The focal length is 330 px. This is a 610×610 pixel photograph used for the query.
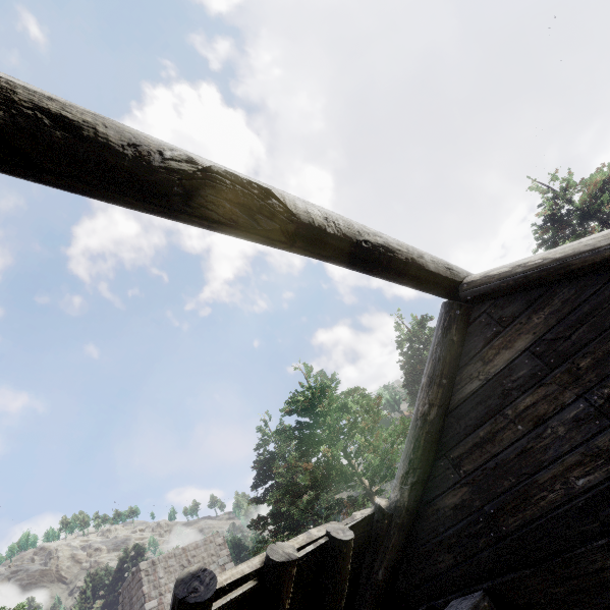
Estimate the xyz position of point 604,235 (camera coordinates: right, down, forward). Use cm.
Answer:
(280, -65, 307)

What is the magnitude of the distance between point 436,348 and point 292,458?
749cm

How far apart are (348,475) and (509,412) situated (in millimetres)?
8150

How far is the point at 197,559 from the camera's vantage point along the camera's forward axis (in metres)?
21.8

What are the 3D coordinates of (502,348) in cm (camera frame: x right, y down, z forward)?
(218, 48, 360)

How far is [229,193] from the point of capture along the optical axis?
7.15ft

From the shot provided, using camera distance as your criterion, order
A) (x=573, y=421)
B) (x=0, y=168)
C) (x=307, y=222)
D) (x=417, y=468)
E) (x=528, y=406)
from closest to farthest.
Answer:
(x=0, y=168)
(x=307, y=222)
(x=573, y=421)
(x=528, y=406)
(x=417, y=468)

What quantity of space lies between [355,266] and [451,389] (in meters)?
2.07

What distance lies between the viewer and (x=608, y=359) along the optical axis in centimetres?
296

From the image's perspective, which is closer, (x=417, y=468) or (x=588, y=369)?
(x=588, y=369)

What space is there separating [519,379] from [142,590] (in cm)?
2561

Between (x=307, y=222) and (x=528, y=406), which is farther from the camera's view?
(x=528, y=406)

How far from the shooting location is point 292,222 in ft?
7.95

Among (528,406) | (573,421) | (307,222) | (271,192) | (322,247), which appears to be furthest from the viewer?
(528,406)

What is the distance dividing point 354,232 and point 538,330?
2.25 metres

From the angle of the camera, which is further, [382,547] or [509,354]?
[382,547]

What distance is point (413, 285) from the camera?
3641 mm

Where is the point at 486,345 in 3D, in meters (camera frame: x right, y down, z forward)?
(2.07, 0.46, 3.73)

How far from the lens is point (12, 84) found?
4.80 ft

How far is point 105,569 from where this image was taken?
55262mm

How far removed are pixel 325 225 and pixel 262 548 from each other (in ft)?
58.1

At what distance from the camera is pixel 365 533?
3896mm

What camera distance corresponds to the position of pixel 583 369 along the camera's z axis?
307cm
